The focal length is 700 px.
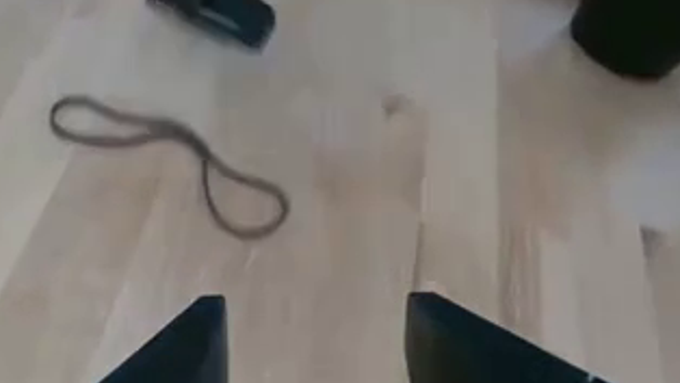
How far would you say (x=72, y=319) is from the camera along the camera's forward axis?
0.297 m

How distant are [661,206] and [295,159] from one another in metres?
0.242

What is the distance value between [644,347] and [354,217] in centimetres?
16.9

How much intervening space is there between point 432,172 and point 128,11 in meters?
0.212

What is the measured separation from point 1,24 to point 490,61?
328 millimetres

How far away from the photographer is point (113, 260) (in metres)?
0.322

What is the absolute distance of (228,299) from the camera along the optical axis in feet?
1.082

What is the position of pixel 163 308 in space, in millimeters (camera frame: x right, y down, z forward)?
(-82, 54, 316)

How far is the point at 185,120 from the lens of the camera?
1.273ft

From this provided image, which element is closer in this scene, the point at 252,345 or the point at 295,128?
the point at 252,345

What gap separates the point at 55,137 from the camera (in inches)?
13.90

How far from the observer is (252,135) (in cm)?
39.8

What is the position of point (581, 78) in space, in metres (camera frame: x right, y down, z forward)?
(0.172, -0.082, 0.536)

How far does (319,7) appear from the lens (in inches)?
19.32

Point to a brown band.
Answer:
(195, 146)

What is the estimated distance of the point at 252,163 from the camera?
38.5 cm

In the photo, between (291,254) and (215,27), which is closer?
(291,254)

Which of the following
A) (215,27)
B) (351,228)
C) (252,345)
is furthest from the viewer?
(215,27)
